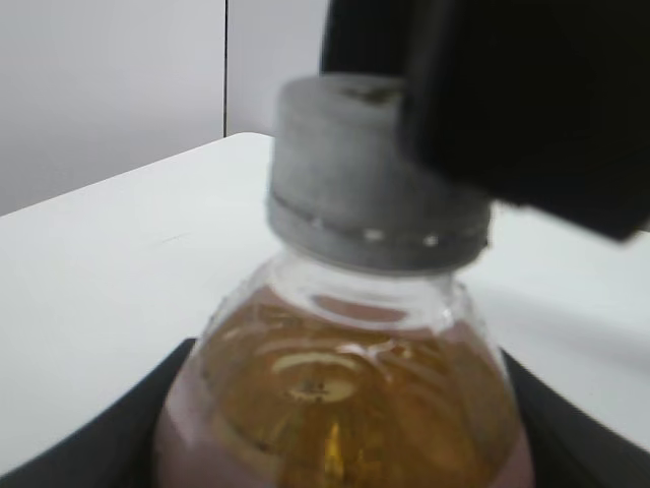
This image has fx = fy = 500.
Query: How far does the surface at (118, 59) lie from the point of view of this shot in cm? Format: JSON
Result: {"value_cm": 52.2}
Query: Between the surface at (165, 312) and the surface at (590, 300), how far is it in cm? Format: JSON
Result: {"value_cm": 29.4}
Query: Is the surface at (165, 312) farther from the camera than the surface at (111, 21)? Format: JSON
Result: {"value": false}
Query: For this image, determine the depth of the surface at (66, 70). I need it in cm. Format: JSON
Result: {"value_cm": 48.3}
Query: I'd like to know the distance between the surface at (66, 70) and the surface at (229, 240). I need it in cm. Format: JSON
Result: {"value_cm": 25.7}
Query: is the surface at (590, 300) behind the surface at (38, 402) depth-wise
Format: JSON
Result: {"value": true}
